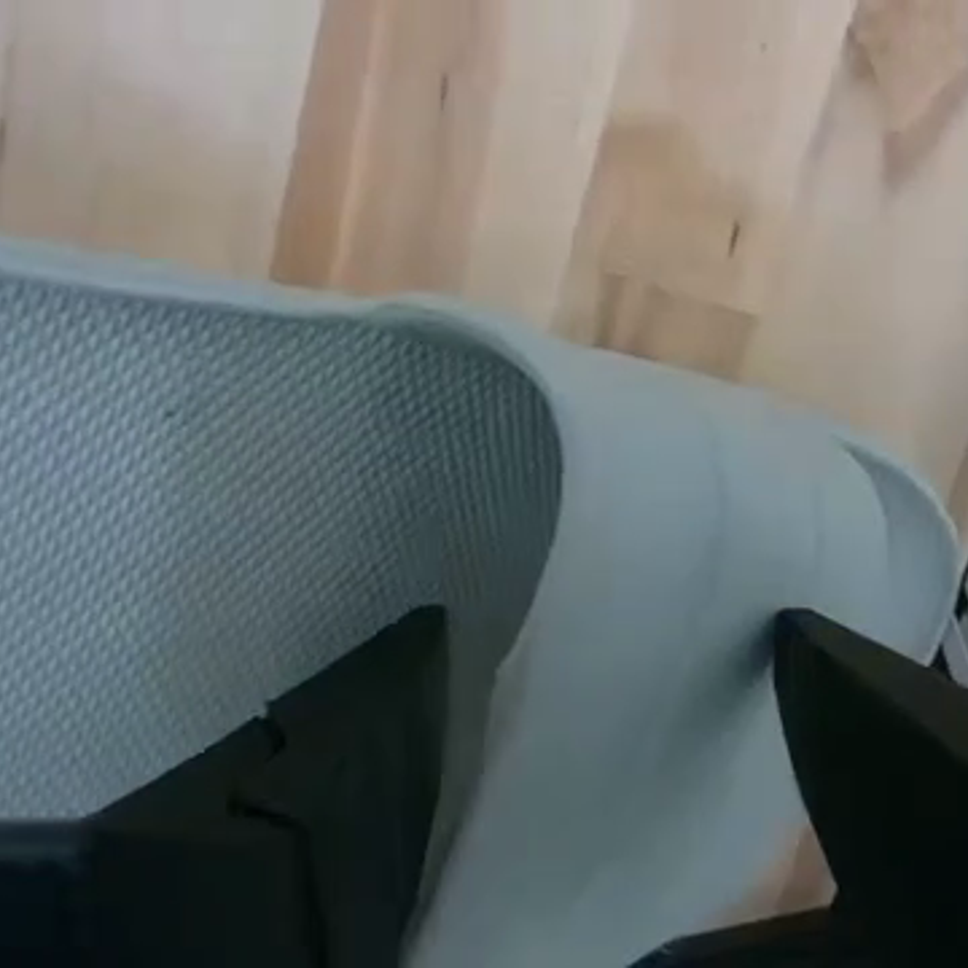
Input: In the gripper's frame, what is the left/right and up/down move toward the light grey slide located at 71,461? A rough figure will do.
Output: Left: 0.06 m, up: 0.03 m
